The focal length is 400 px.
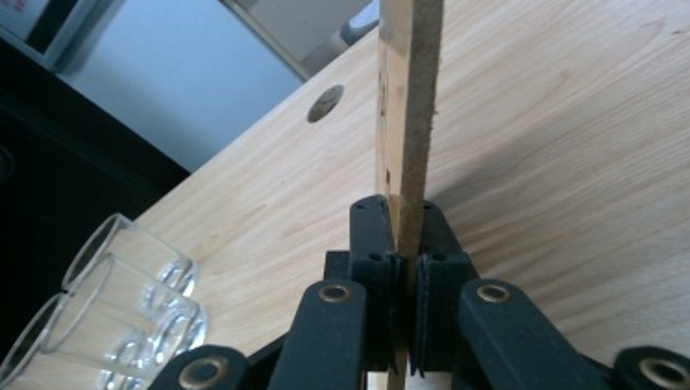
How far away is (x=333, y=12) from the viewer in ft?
4.74

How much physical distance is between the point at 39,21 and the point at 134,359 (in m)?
1.69

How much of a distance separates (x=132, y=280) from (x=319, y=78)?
0.29 meters

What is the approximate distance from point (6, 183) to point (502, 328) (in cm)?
179.6

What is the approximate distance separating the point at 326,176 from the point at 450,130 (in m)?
0.11

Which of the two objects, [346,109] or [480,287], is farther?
[346,109]

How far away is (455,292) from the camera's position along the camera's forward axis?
78mm

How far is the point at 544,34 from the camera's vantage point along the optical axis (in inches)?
9.27

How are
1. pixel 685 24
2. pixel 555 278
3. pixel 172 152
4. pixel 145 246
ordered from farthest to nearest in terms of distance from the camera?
1. pixel 172 152
2. pixel 145 246
3. pixel 685 24
4. pixel 555 278

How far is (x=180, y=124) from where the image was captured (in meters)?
1.76

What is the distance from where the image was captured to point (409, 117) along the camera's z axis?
0.07 m

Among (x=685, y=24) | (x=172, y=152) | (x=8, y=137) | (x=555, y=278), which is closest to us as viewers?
(x=555, y=278)

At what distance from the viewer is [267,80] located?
162.2cm

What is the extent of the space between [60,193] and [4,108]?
13.23 inches

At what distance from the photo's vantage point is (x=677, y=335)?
114mm

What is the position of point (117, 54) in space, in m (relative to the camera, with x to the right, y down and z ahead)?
(-0.862, -0.533, 1.554)

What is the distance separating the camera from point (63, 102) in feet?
4.74

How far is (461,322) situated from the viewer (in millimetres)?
71

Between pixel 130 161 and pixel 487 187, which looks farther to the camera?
pixel 130 161

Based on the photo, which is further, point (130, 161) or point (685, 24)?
point (130, 161)

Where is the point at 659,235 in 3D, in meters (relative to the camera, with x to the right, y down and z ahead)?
(0.108, 0.014, 0.133)

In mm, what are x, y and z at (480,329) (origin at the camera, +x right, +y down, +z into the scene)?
(22, 22, 63)

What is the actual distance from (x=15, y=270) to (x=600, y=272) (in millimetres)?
1682
